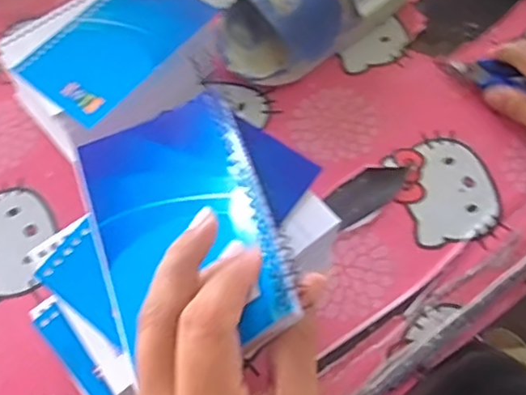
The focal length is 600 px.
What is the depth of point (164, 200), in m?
0.27
